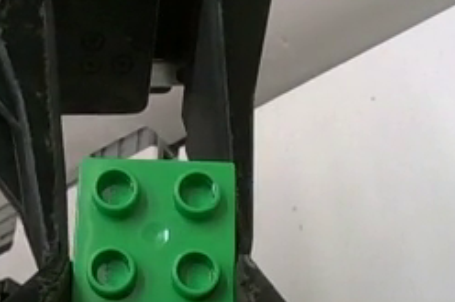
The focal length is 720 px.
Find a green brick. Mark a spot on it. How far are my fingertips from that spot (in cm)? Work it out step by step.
Where the fingertips would meet: at (155, 271), depth ≈ 14.9 cm
Green brick: at (155, 218), depth ≈ 14.2 cm
Forward = object depth − fingertip depth = 14.2 − 14.9 = -0.7 cm
Right of the fingertips ≈ 0.0 cm
Down from the fingertips ≈ -1.1 cm
Total distance = √(forward² + right² + down²) = √((-0.7)² + 0.0² + (-1.1)²) = 1.3 cm
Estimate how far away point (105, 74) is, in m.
0.227
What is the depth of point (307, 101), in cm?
70.4
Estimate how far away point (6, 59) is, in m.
0.173
